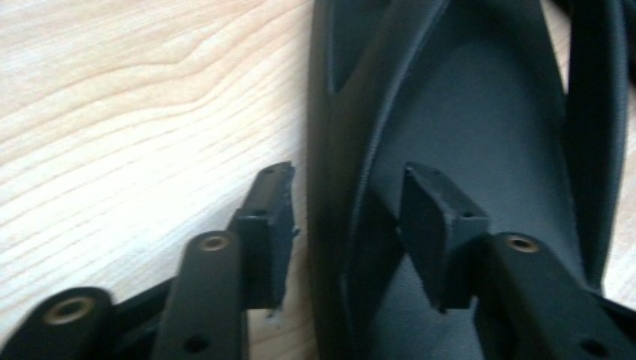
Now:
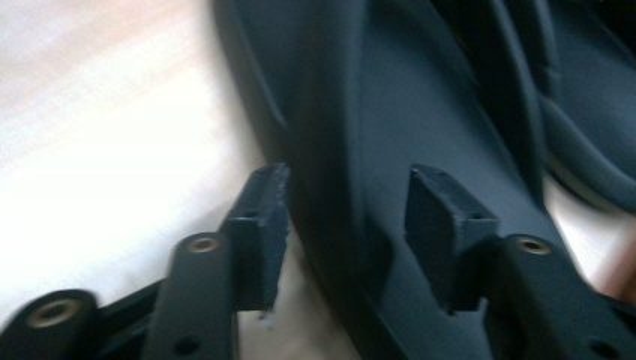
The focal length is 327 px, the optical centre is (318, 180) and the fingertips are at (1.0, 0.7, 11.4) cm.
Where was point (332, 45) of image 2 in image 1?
[515, 33]
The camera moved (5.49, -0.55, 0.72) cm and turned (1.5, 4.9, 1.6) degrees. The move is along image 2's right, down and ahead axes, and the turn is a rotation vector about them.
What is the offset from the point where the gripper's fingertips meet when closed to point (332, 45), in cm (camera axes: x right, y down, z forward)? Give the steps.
Match in image 1: (515, 33)
Lens distortion: small
Without the rotation = (515, 33) rotated by (-1.5, -4.9, -1.6) degrees = (473, 45)
Disparity in x = 473 − 332 = 141 px
Pixels from centre = 473 − 318 = 155 px
Depth = (focal length × move right − pixels from centre × move ahead) ÷ disparity = (327 × 5.49 − 155 × 0.72) ÷ 141 = (1795.23 − 111.6) ÷ 141 = 1683.63 ÷ 141 = 11.9 cm
Right of the camera = (x − centre x) × depth ÷ focal length = (332 − 318) × 11.9 ÷ 327 = 0.5 cm
Down from the camera = (y − centre y) × depth ÷ focal length = (45 − 180) × 11.9 ÷ 327 = -4.9 cm
Offset = (right, down, depth) − fingertips = (0.5, -4.9, 11.9) − (1.0, 0.7, 11.4) = (-0.5, -5.6, 0.5) cm
Between the fingers? no
